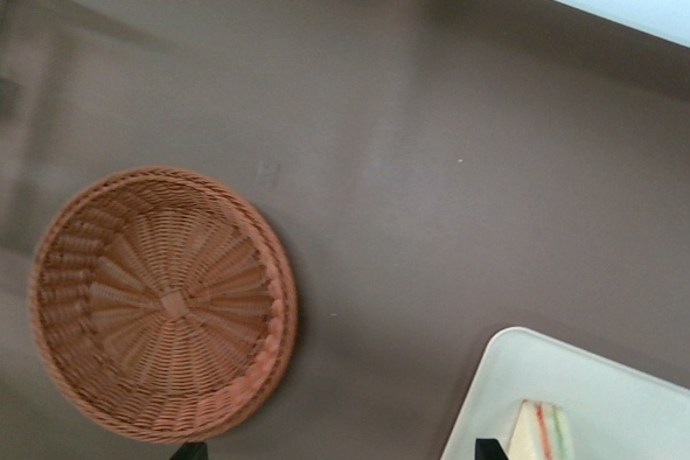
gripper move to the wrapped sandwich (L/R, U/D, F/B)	203 millimetres right, 178 millimetres down, 305 millimetres forward
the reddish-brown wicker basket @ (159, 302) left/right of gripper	Left
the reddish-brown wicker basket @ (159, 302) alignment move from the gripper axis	232 millimetres left, 32 millimetres down
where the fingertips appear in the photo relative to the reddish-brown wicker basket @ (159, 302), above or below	Below
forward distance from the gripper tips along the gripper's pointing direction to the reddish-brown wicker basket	359 millimetres
